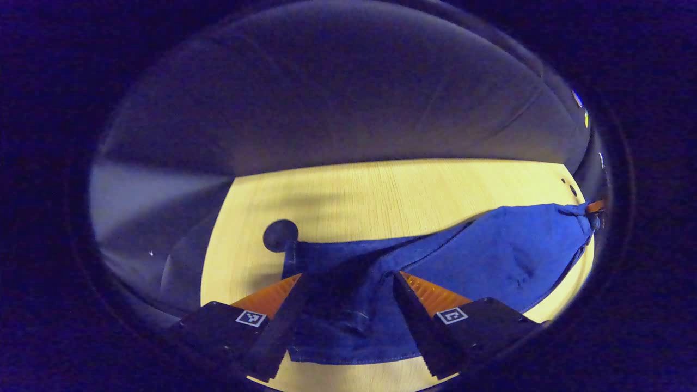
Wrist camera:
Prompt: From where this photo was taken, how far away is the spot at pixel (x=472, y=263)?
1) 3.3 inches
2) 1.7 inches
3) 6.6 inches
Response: 3)

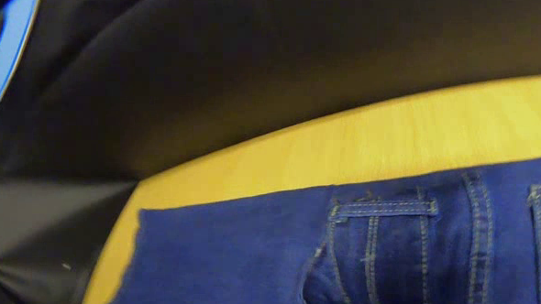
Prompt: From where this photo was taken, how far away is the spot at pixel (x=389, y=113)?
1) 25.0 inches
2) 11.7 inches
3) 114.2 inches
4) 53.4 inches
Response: 2)

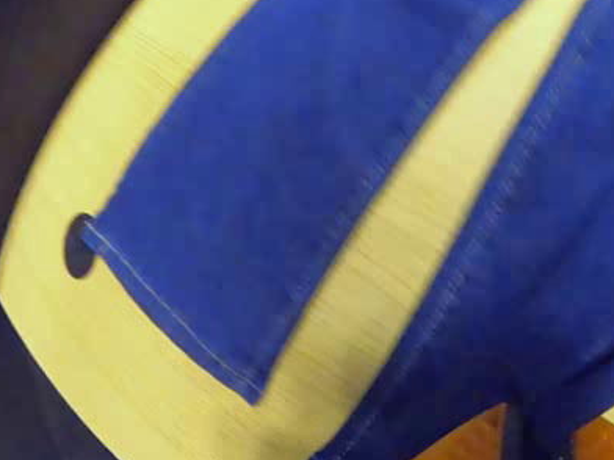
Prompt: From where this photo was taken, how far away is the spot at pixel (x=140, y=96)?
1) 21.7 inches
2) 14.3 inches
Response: 2)

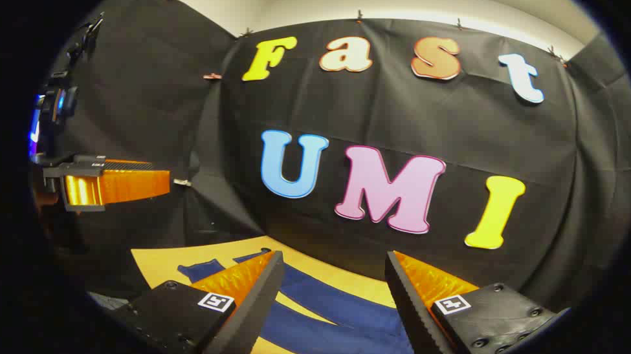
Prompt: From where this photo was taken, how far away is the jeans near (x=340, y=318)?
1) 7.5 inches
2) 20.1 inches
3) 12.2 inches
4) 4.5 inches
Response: 2)

